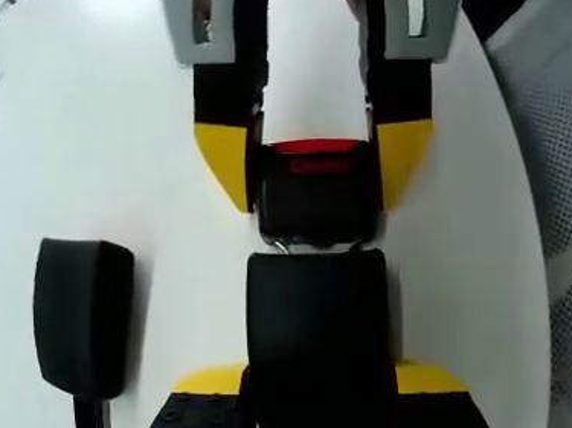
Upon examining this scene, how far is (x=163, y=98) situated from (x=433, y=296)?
0.191 metres

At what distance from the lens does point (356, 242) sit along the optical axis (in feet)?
0.436

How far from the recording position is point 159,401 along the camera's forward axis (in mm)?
123

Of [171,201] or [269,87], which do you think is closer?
[171,201]

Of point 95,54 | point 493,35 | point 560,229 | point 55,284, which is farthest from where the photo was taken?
point 95,54

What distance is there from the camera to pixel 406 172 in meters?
0.122

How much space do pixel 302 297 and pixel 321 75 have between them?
5.29 inches

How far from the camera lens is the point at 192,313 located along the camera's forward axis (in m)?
0.138

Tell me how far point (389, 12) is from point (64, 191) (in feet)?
0.666

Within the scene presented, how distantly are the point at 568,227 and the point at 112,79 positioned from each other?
32.6cm

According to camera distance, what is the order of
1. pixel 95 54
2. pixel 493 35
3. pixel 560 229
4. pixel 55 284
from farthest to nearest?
pixel 95 54
pixel 493 35
pixel 560 229
pixel 55 284

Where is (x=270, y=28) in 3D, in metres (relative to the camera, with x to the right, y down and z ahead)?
(-0.013, -0.132, 0.204)

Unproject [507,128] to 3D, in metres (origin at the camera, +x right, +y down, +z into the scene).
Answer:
(0.129, -0.050, 0.153)

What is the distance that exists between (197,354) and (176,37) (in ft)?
0.420

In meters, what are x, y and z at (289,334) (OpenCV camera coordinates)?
(0.001, 0.040, 0.103)

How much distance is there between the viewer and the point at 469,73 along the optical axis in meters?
0.171

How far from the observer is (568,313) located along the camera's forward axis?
124mm

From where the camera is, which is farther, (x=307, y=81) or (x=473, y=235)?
(x=307, y=81)

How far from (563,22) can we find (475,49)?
7.3cm

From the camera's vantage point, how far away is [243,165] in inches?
4.98

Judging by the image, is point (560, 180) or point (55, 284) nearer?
point (55, 284)

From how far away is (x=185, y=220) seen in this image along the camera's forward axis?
0.155 meters

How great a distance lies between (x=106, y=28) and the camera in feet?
0.804
